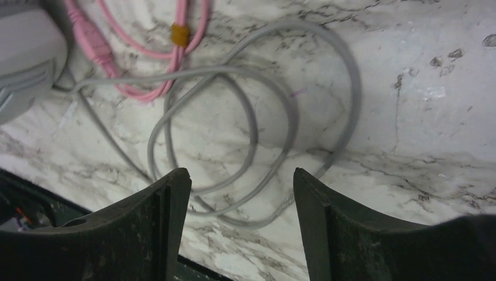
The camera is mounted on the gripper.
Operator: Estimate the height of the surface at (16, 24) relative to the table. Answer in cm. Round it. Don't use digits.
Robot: four centimetres
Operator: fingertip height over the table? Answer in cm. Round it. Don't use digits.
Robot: three centimetres
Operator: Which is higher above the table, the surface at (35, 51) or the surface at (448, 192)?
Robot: the surface at (35, 51)
